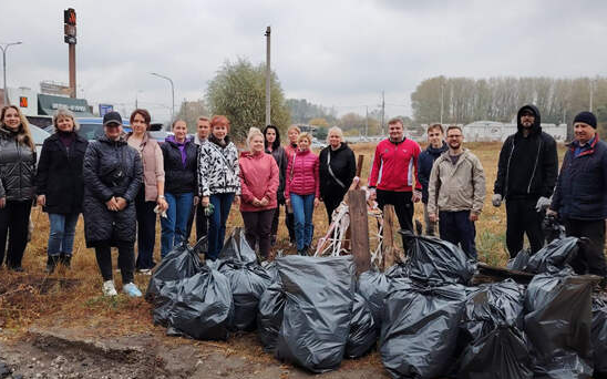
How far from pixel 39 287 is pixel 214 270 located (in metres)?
1.92

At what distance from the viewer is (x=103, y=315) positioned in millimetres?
3935

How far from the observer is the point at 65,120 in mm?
4712

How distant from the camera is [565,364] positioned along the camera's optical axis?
2957 mm

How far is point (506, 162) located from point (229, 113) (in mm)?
21320

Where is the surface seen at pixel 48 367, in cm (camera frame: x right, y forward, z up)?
(-170, 323, -118)

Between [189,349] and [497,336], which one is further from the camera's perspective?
[189,349]

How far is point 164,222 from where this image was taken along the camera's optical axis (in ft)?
16.6

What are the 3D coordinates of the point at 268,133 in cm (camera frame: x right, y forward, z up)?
(-45, 633, 72)

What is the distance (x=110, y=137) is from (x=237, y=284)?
1.75 meters

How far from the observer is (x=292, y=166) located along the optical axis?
19.4ft

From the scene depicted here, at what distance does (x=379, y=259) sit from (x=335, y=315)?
233cm

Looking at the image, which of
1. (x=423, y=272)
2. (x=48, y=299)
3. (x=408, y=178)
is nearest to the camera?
(x=423, y=272)

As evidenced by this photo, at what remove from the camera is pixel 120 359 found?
333 cm

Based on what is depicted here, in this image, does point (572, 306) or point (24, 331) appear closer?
point (572, 306)

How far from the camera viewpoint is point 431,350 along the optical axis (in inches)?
113

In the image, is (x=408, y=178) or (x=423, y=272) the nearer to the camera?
(x=423, y=272)

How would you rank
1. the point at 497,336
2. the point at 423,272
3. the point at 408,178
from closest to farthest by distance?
the point at 497,336 < the point at 423,272 < the point at 408,178

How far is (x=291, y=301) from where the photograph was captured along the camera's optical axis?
3.22 meters

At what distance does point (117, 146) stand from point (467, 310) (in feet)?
10.3

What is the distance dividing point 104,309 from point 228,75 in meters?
22.5

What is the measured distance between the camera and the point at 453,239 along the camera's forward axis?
501 centimetres

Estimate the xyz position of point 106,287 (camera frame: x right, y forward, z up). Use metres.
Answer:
(-1.73, 4.29, -0.86)
